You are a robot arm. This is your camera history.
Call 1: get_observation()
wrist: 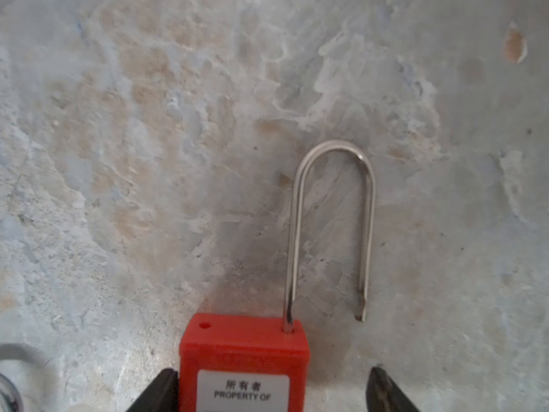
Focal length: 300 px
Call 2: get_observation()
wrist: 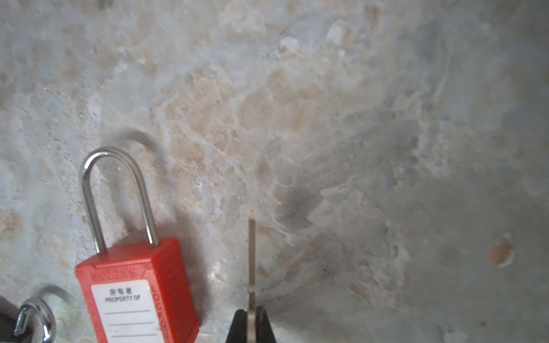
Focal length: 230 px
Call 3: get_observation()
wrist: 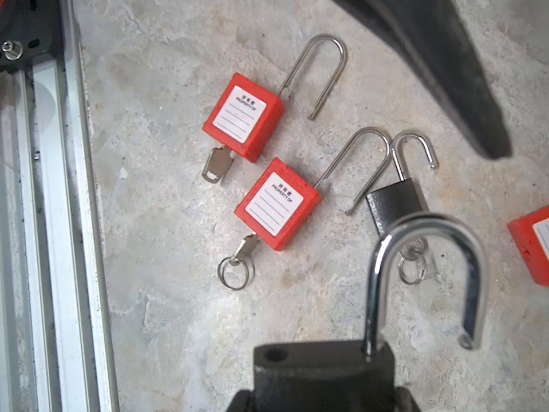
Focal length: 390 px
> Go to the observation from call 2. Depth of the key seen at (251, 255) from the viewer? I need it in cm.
Looks like 10 cm.
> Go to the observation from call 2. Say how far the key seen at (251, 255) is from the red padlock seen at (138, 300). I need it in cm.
approx 5 cm
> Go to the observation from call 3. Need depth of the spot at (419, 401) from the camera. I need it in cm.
Roughly 24 cm.
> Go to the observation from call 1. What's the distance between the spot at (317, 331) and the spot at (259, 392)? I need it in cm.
3 cm
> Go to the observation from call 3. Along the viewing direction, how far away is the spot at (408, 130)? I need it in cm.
Looks like 25 cm.
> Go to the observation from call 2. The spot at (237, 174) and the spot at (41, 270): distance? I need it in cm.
It's about 12 cm.
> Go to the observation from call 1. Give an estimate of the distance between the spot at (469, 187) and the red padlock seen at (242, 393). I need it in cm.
Around 10 cm, point to point.
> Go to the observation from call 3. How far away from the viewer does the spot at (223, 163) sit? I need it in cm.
It's 28 cm away.
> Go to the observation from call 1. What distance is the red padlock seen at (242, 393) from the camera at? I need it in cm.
Somewhere near 9 cm.
